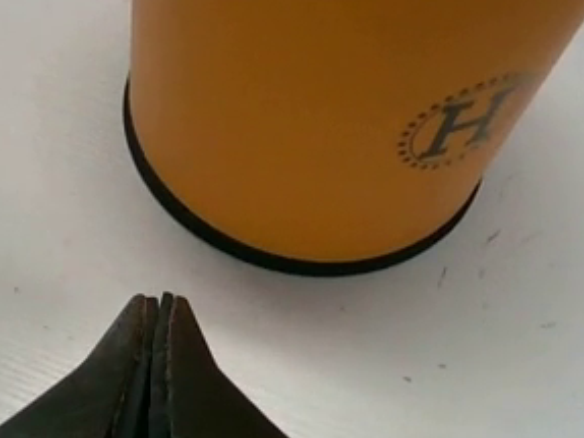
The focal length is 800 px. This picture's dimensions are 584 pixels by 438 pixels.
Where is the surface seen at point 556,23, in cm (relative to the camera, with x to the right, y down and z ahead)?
(10.3, -7.7, 32.7)

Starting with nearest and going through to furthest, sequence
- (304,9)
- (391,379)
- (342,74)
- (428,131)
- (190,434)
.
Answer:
(190,434) < (304,9) < (342,74) < (428,131) < (391,379)

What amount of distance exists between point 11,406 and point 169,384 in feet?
1.080

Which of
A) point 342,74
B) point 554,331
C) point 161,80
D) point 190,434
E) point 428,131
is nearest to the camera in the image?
point 190,434

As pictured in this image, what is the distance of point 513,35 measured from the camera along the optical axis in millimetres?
314

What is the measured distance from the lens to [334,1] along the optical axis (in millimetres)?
292

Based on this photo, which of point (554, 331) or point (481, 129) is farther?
point (554, 331)

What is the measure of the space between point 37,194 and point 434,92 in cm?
24.3

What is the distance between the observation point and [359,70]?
1.045ft

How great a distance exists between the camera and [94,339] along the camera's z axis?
41.8 cm

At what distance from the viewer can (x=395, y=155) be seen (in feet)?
1.217

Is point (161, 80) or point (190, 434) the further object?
point (161, 80)

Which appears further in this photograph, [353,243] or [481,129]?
[353,243]

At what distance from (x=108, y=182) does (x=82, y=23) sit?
5.05 inches

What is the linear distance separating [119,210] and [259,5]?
193 millimetres

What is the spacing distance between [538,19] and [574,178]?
238 mm

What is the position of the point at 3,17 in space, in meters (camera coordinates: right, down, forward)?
(-0.194, -0.136, 0.517)

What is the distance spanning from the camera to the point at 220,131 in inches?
14.88

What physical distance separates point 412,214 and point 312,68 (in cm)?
13.6

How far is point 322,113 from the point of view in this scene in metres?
0.344

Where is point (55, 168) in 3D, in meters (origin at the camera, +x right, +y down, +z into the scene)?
(-0.142, -0.031, 0.467)

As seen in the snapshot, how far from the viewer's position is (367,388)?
433mm

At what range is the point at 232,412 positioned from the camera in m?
0.090
